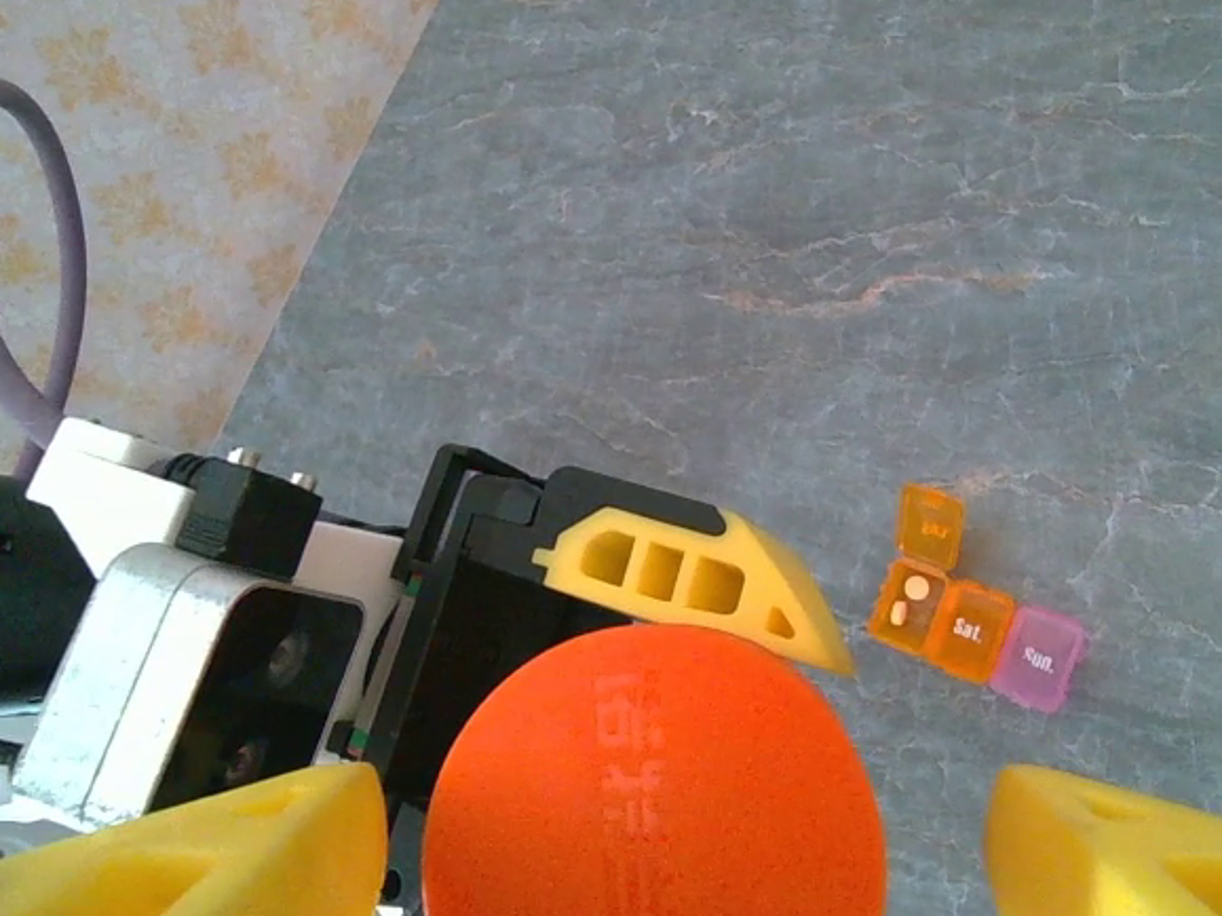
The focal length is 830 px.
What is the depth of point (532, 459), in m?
0.514
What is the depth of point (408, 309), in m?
0.593
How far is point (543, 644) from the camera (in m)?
0.204
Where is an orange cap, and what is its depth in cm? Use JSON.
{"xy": [655, 826], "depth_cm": 8.6}
